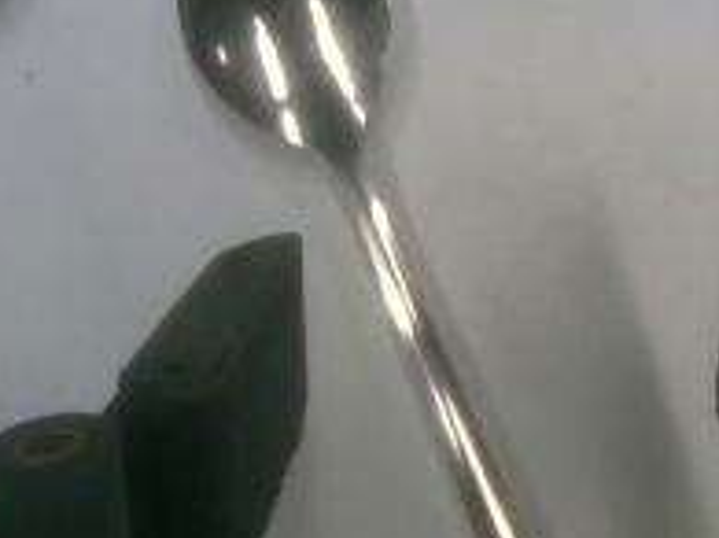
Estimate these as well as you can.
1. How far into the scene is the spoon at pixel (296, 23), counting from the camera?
14.4 cm.
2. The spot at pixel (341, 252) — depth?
14.2 cm.
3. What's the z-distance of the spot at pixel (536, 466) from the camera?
13.5 cm.
